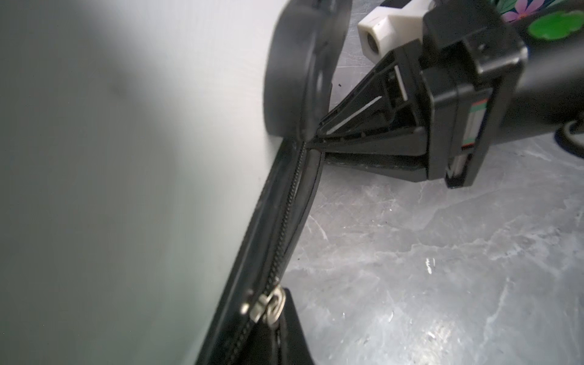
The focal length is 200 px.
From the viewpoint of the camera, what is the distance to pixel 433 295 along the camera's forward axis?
0.16 metres

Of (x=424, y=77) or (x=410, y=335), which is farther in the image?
(x=410, y=335)

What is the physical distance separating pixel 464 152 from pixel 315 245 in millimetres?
122

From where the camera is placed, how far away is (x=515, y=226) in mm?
186

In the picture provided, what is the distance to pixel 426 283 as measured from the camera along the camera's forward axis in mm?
165

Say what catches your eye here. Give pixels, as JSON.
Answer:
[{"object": "zipper", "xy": [286, 217]}]

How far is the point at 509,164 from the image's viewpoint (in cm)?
22.3

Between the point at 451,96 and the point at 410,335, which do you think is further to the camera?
the point at 410,335

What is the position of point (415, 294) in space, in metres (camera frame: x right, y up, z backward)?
(0.108, -0.082, -0.161)

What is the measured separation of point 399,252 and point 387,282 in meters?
0.03

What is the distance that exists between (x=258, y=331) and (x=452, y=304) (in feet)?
0.56

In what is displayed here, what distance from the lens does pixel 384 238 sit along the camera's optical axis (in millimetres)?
186

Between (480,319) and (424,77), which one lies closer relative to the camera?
(424,77)

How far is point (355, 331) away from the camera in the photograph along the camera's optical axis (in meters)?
0.15

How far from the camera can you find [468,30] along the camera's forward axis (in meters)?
0.09

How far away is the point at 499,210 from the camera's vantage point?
0.20 metres

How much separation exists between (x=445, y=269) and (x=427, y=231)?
31mm

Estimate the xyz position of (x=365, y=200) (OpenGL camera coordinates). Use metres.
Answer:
(0.086, -0.016, -0.207)
